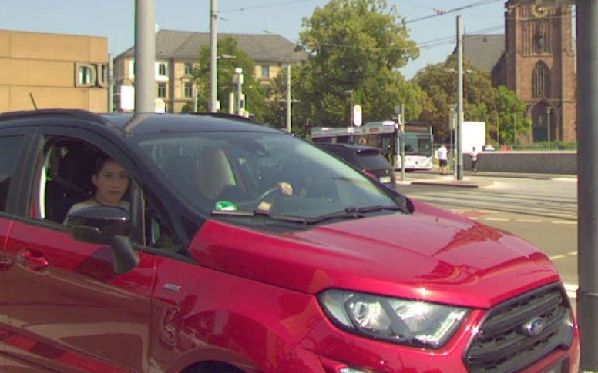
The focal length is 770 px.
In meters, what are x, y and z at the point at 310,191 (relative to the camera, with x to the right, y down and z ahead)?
(0.07, 0.02, 4.41)

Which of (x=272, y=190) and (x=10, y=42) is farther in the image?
(x=10, y=42)

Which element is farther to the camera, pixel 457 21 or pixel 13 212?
pixel 457 21

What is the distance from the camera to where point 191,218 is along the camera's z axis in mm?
4799

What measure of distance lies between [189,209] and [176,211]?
0.27 ft

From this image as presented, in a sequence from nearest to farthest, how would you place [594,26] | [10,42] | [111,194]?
[594,26], [111,194], [10,42]

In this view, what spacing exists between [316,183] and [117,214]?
4.23 feet

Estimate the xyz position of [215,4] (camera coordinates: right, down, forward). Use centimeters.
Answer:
(-312, -661, 2856)

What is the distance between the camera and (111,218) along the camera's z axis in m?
4.71

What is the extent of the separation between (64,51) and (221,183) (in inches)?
1614

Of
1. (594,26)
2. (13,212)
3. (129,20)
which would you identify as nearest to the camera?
(13,212)

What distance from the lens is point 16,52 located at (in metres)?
41.8

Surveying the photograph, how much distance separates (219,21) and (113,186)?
24178mm

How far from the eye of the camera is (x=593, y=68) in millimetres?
4628

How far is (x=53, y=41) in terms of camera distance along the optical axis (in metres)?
42.6

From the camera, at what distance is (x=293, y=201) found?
171 inches

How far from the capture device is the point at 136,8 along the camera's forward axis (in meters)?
9.65

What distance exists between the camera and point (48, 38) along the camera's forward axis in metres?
42.4

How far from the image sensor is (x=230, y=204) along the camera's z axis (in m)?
4.69

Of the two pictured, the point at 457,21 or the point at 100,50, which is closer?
the point at 457,21

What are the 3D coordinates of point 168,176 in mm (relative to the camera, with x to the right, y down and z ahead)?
(-766, -63, 4603)

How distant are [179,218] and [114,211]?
0.47 metres

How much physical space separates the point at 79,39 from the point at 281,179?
135ft
